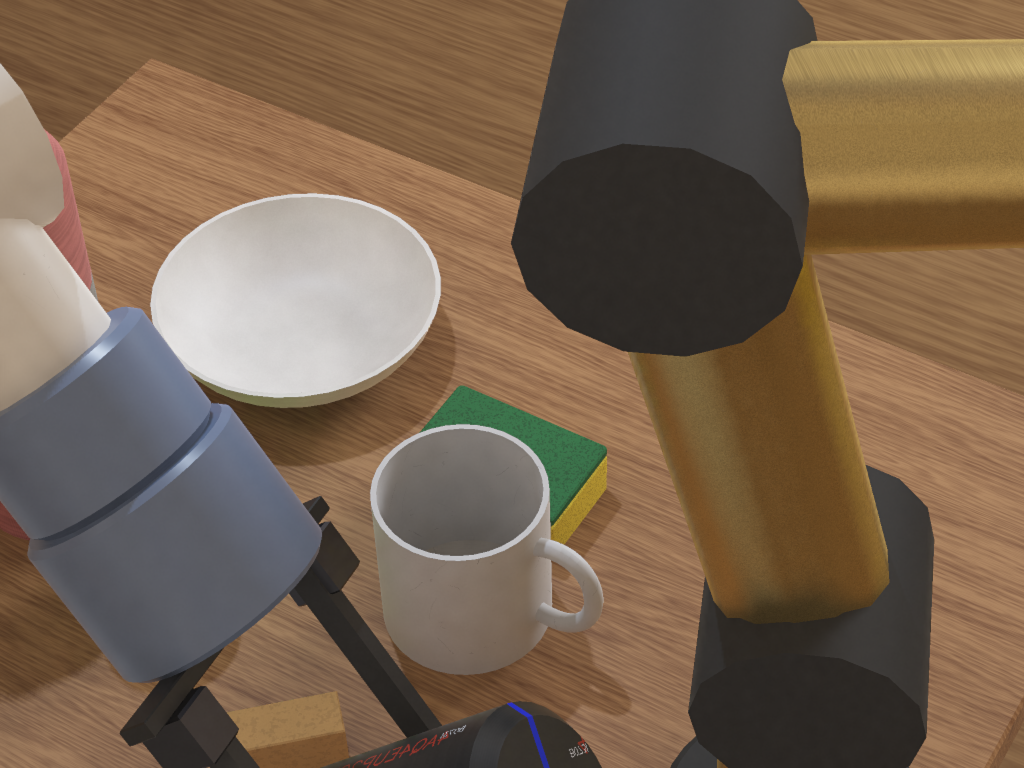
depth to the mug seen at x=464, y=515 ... 1.25 metres
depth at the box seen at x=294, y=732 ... 1.15 metres
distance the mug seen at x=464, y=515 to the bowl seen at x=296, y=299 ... 0.22 metres
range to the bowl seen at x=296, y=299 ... 1.40 metres
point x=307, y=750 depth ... 1.16 metres
